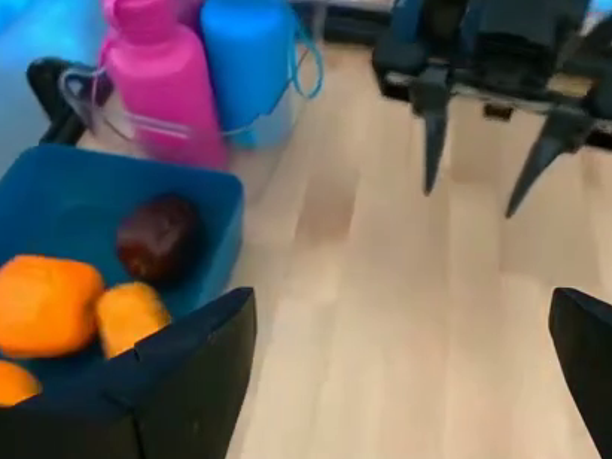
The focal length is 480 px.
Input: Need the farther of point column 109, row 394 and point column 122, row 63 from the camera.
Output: point column 122, row 63
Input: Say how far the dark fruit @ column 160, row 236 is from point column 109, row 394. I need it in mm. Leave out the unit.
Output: 332
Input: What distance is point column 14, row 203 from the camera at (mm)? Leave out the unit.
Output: 422
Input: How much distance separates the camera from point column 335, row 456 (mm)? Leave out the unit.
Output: 335
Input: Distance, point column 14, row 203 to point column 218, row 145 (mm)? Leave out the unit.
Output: 174
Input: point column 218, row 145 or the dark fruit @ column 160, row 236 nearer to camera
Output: dark fruit @ column 160, row 236
